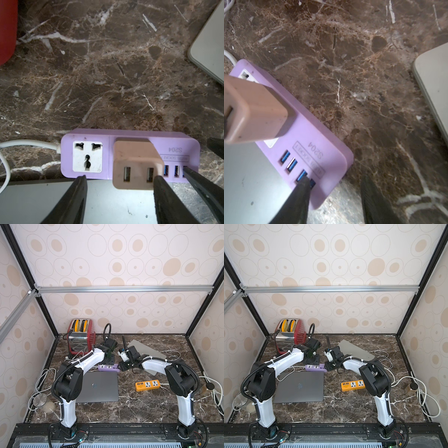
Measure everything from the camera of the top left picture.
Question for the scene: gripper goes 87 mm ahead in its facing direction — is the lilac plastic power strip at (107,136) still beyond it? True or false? False
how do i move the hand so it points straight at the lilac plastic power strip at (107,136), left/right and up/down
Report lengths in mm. left by 12 and up by 1
